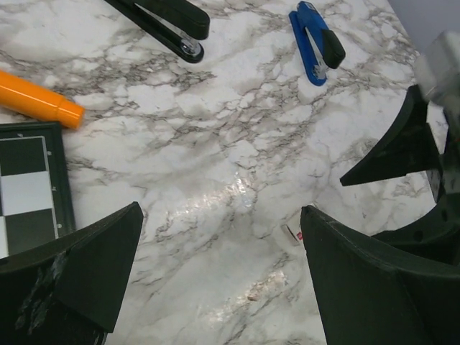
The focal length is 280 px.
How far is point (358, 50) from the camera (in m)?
0.562
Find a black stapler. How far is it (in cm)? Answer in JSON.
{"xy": [175, 21], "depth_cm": 34.8}
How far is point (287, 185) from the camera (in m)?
0.387
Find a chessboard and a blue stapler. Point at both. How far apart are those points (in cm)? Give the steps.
Chessboard: at (36, 200), depth ≈ 24.8 cm
Blue stapler: at (321, 49), depth ≈ 44.8 cm
Difference in the image plane ≈ 38.9 cm
Depth difference = 44.8 − 24.8 = 20.0 cm
Straight-line distance = √(difference in the image plane² + depth difference²) = √(38.9² + 20.0²) = 43.7 cm
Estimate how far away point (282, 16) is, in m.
0.502
